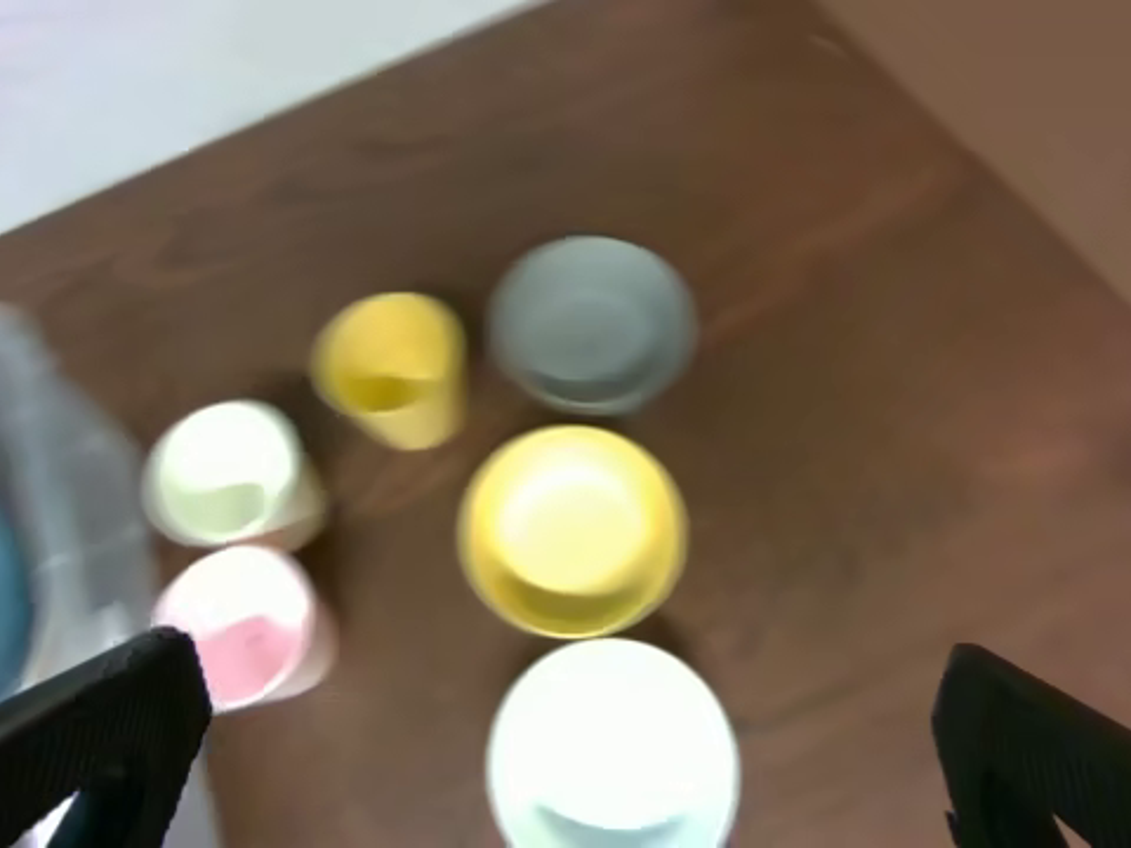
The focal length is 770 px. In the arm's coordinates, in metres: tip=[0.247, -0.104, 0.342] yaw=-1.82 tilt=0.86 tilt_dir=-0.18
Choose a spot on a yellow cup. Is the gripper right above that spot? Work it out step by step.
Yellow cup: at (573, 514)
Going straight down, the gripper lands at: (606, 755)
Gap right in the picture ~ -0.018 m
Gap up in the picture ~ 0.136 m
Picture right, in the arm's axes = (cos(yaw), sin(yaw)) = (cos(-1.82), sin(-1.82)) = (-0.247, -0.969)
Picture up, in the arm's axes = (-sin(yaw), cos(yaw)) = (0.969, -0.247)
Move = gap right * picture right + gap up * picture up = -0.018 * (-0.247, -0.969) + 0.136 * (0.969, -0.247) = (0.136, -0.016) m
Target = tip + move = (0.247, -0.104) + (0.136, -0.016) = (0.383, -0.120) m
Length of the move = sqrt(0.136**2 + (-0.016)**2) = 0.137 m
Lined up (within 0.02 m)? 0.137 >= 0.02, so no
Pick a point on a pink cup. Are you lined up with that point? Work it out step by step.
Pink cup: at (239, 601)
Going straight down, the gripper lands at: (606, 755)
Gap right in the picture ~ -0.199 m
Gap up in the picture ~ 0.074 m
Picture right, in the arm's axes = (cos(yaw), sin(yaw)) = (cos(-1.82), sin(-1.82)) = (-0.247, -0.969)
Picture up, in the arm's axes = (-sin(yaw), cos(yaw)) = (0.969, -0.247)
Move = gap right * picture right + gap up * picture up = -0.199 * (-0.247, -0.969) + 0.074 * (0.969, -0.247) = (0.121, 0.175) m
Target = tip + move = (0.247, -0.104) + (0.121, 0.175) = (0.368, 0.071) m
Length of the move = sqrt(0.121**2 + 0.175**2) = 0.213 m
Lined up (within 0.02 m)? 0.213 >= 0.02, so no
